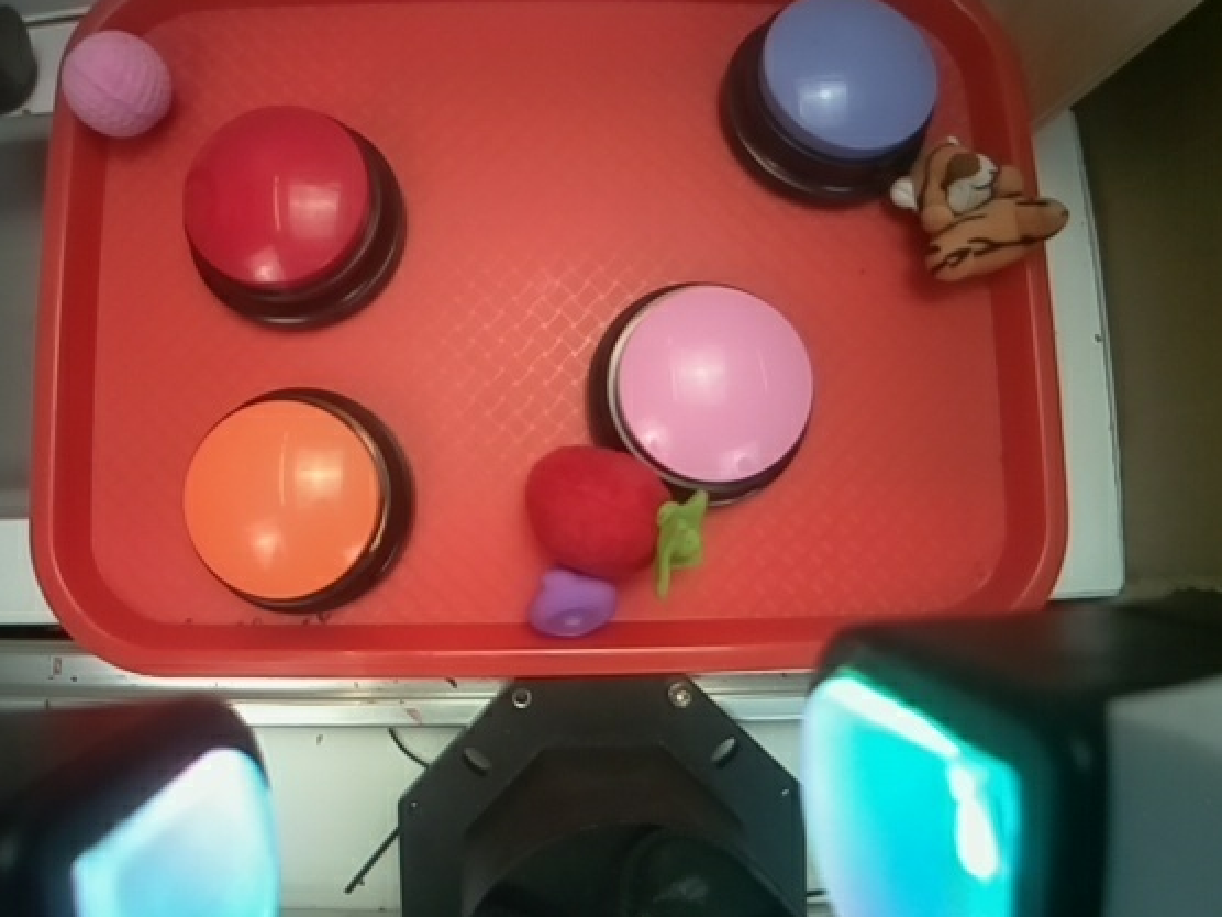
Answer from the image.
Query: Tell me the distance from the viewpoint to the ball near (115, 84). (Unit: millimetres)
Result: Looks like 262 mm.
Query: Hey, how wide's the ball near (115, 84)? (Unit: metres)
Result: Just about 0.042 m.
